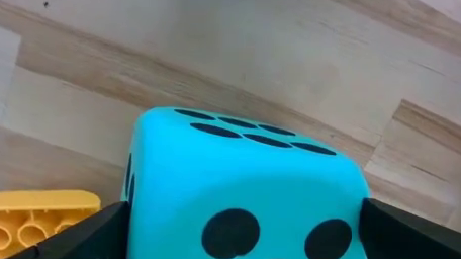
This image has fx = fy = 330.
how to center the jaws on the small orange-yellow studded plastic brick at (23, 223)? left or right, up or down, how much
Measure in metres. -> 0.095m to the left, 0.017m down
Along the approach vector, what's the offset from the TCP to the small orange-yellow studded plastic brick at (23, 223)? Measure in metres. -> 0.026m
